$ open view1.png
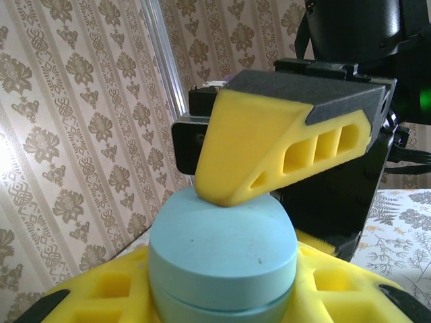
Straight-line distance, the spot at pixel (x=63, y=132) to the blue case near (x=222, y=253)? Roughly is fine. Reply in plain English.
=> Close to 60 cm.
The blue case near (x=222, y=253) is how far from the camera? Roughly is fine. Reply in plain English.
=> Somewhere near 6 cm.
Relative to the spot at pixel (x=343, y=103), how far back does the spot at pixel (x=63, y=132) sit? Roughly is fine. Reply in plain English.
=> Approximately 47 cm.
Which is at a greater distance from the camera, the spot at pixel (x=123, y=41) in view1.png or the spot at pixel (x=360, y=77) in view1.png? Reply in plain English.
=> the spot at pixel (x=123, y=41) in view1.png
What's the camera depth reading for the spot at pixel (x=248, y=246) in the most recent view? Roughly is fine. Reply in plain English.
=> I'd say 6 cm.
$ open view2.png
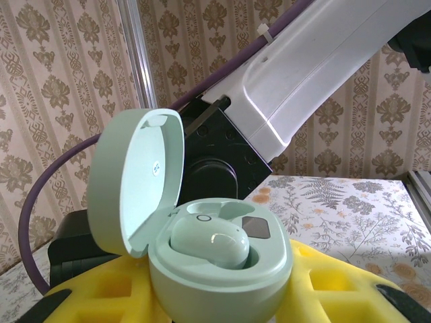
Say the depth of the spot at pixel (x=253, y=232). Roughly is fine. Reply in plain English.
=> Estimated at 8 cm.
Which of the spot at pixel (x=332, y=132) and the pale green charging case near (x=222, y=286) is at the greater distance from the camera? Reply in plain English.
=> The spot at pixel (x=332, y=132) is the farther one.
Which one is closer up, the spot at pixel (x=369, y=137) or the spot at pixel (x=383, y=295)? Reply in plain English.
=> That's the spot at pixel (x=383, y=295).
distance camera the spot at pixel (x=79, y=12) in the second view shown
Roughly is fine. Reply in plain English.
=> About 63 cm from the camera.
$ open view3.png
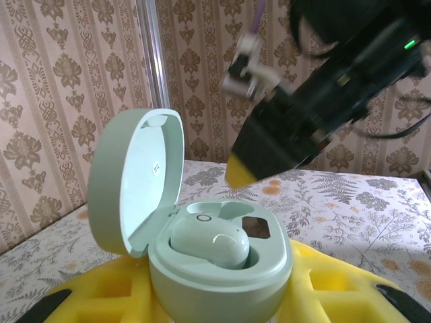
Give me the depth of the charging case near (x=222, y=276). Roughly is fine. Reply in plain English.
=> Roughly 6 cm from the viewpoint.
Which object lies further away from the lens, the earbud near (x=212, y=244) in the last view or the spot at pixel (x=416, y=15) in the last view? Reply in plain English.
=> The spot at pixel (x=416, y=15) in the last view is the farther one.
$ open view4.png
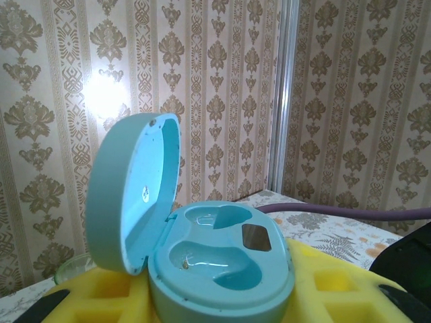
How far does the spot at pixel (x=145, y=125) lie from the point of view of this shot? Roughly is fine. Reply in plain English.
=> It's 6 cm away.
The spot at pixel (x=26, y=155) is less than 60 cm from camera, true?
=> Yes.
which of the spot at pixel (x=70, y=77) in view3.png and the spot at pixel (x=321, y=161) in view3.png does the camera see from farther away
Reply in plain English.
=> The spot at pixel (x=321, y=161) in view3.png is more distant.
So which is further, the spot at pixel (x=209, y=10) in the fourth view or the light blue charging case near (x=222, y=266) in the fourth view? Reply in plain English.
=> It's the spot at pixel (x=209, y=10) in the fourth view.
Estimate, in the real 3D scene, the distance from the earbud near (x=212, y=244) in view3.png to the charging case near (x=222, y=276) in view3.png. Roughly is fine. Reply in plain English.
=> Straight line: 1 cm.
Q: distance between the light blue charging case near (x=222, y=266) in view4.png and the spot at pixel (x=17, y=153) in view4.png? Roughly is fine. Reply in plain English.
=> It's about 49 cm.
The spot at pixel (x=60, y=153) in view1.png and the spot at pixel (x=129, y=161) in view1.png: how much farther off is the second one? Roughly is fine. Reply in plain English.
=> By about 15 cm.
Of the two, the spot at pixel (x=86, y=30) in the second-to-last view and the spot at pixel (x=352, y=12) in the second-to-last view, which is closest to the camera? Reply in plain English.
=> The spot at pixel (x=352, y=12) in the second-to-last view is closer.
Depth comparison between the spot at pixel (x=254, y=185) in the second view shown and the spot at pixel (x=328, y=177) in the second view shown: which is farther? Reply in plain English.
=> The spot at pixel (x=328, y=177) in the second view shown is more distant.
